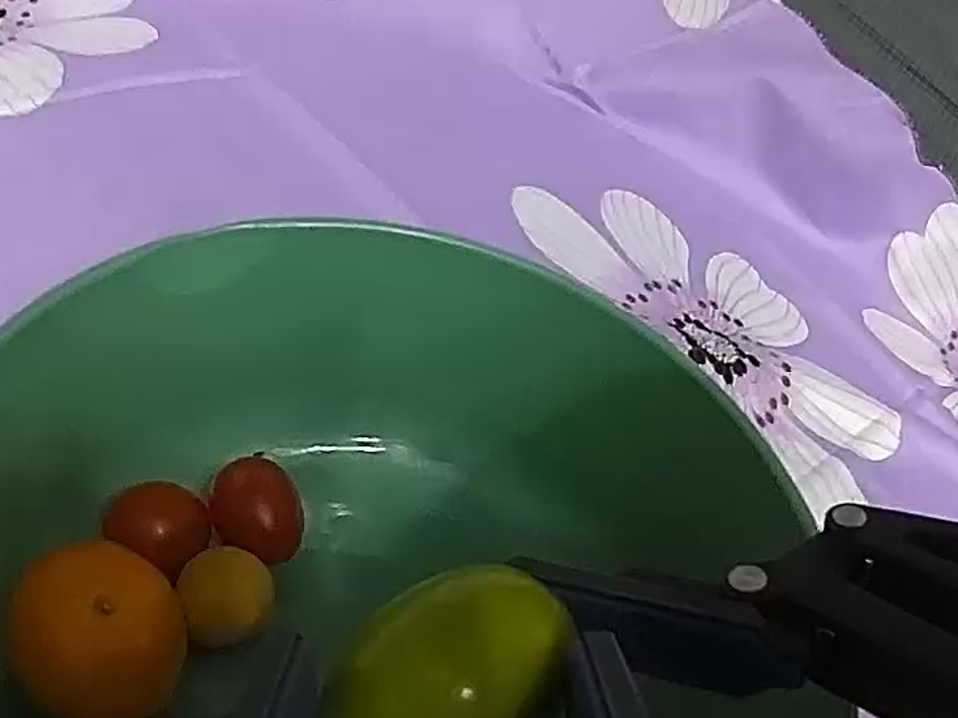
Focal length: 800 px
A horizontal line sweeps up the photo from the bottom edge. Which of the dark red tomato at (255, 505) or the green fruit at (444, 683) does it touch first?
[A] the dark red tomato
[B] the green fruit
Answer:
B
If objects were handed over in order from the top of the image to the bottom, which of the dark red tomato at (255, 505) or the green fruit at (444, 683) would be handed over last?
[A] the green fruit
[B] the dark red tomato
Answer:
A
If the green fruit at (444, 683) is handed over to where the dark red tomato at (255, 505) sits, which way does it travel in the image, left or right?
[A] right
[B] left
Answer:
B
Which side of the dark red tomato at (255, 505) would you tap to send it toward the middle of the picture, left or right?
[A] left
[B] right
Answer:
A
